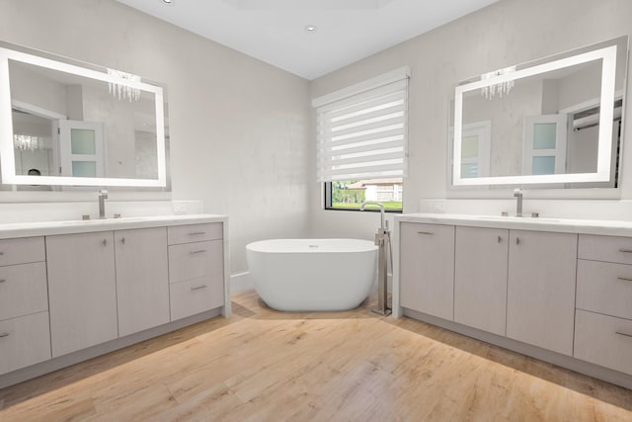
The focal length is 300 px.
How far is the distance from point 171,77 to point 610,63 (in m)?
3.15

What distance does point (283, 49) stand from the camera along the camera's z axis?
9.79 feet

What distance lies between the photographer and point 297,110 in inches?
142

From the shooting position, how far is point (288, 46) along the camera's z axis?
9.59 feet

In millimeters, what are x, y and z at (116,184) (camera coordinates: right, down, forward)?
(-1516, -202, 2266)

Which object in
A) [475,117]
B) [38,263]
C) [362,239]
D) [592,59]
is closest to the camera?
[38,263]

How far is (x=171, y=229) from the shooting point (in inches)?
82.8

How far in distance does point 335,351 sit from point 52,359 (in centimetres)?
161

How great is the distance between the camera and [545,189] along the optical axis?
2.08 metres

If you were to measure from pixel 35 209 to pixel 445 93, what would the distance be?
316cm

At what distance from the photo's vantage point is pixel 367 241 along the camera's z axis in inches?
121

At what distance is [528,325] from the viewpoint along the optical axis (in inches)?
68.8

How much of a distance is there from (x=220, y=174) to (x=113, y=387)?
1875mm

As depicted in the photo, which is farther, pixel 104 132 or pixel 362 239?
pixel 362 239

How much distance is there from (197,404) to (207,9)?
2696 millimetres

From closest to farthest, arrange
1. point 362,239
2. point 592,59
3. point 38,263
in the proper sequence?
point 38,263
point 592,59
point 362,239

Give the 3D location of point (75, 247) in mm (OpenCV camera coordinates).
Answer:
(-1366, 208, 1697)

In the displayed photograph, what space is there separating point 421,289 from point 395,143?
56.3 inches

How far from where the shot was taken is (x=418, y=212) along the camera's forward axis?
2766mm

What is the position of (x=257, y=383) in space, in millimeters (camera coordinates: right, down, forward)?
(-309, 908, 1570)

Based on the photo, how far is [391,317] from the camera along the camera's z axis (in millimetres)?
2396

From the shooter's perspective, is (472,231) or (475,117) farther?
(475,117)

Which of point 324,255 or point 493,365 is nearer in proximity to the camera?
point 493,365
